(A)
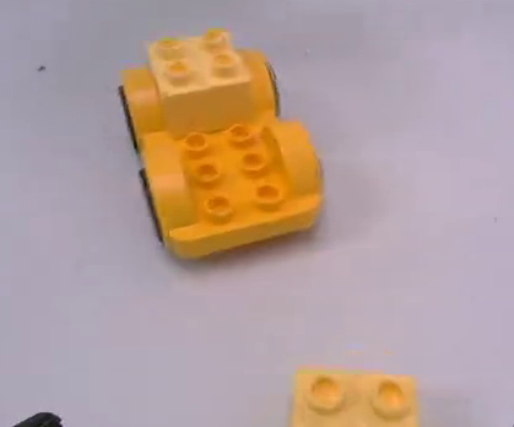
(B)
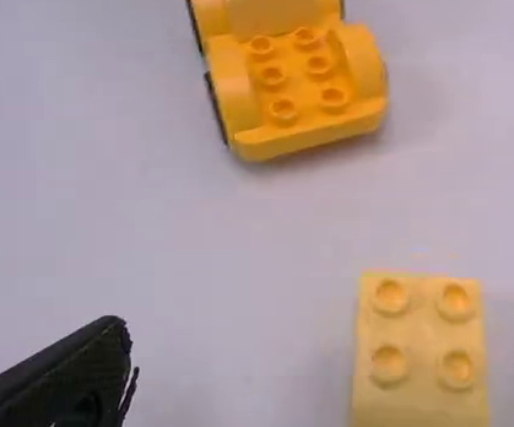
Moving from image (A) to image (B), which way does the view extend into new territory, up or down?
Down

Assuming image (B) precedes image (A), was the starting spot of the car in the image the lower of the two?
No

